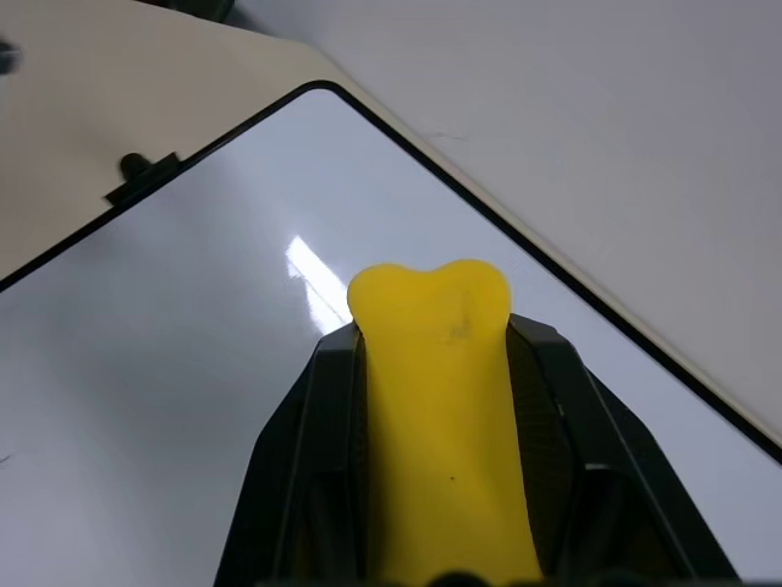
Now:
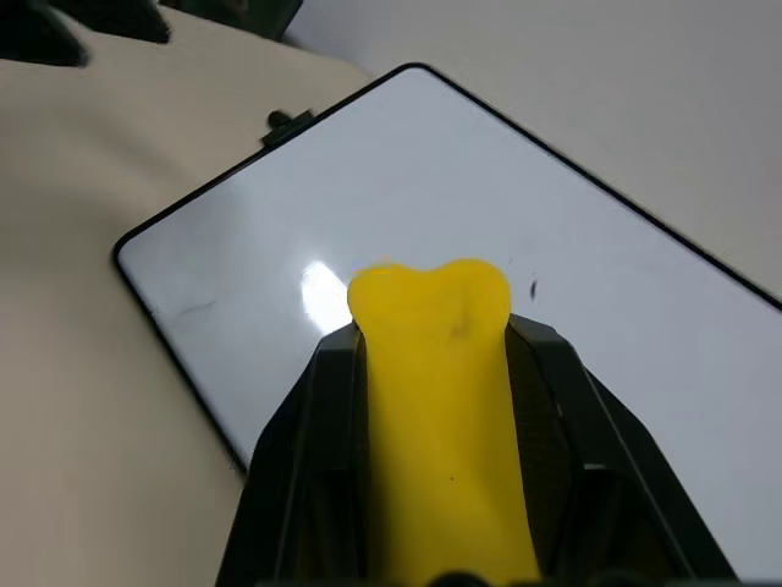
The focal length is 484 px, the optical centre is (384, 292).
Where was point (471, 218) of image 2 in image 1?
hidden
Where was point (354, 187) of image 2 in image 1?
[242, 269]
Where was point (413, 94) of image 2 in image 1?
[325, 132]
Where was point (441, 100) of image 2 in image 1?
[360, 141]
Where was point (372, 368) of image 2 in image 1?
moved
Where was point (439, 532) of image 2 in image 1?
moved
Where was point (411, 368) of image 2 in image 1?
moved
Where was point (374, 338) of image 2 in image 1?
moved
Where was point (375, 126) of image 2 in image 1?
[274, 178]
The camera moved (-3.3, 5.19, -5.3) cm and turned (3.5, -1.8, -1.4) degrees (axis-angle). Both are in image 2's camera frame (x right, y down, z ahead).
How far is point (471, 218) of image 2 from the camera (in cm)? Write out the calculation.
In image 1: hidden, so can't triangulate
Estimated depth ≈ 21.9 cm
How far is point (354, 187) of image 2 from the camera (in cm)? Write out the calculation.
In image 1: (242, 269)
Lens distortion: small
With the camera's turn undone = (242, 269) rotated by (-3.5, 1.8, 1.4) degrees = (259, 295)
Disparity in y = 295 - 187 = 108 px
Pixels from centre = 295 - 292 = 3 px
Depth = (focal length · move down - pixels from centre · move ahead) / disparity = (484 · 5.19 - 3 · (-5.3)) / 108 = (2511.96 - (-15.9)) / 108 = 2527.86 / 108 = 23.4 cm
